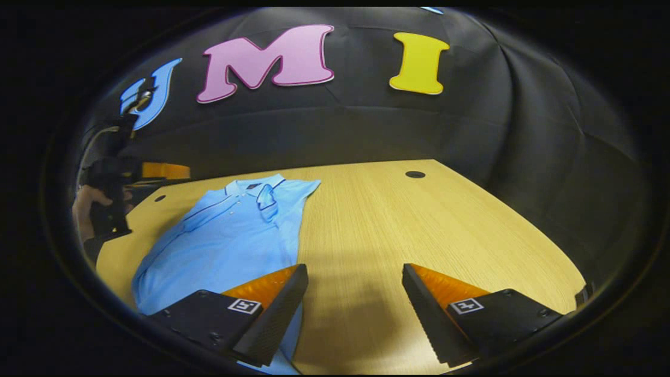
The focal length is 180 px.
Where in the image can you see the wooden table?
[426,229]

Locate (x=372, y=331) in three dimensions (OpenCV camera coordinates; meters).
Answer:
(0.032, 0.161, 0.120)

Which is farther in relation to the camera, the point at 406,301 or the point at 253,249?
the point at 253,249

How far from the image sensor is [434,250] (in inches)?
8.46

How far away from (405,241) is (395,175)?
0.277 meters

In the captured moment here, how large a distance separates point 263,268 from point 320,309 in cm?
11.0

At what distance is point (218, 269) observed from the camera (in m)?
0.211

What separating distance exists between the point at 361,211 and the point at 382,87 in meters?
0.378

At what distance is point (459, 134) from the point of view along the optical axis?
0.487 metres

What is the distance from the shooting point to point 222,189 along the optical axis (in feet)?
1.584

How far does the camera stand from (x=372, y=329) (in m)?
0.123

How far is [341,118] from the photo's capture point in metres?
0.482

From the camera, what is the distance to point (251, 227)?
1.036 ft

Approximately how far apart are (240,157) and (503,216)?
0.757 meters

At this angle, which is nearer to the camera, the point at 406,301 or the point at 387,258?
the point at 406,301

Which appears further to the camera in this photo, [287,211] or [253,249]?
[287,211]

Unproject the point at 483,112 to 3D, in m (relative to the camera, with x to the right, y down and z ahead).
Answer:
(0.491, -0.320, 0.390)

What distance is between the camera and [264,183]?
1.603 ft
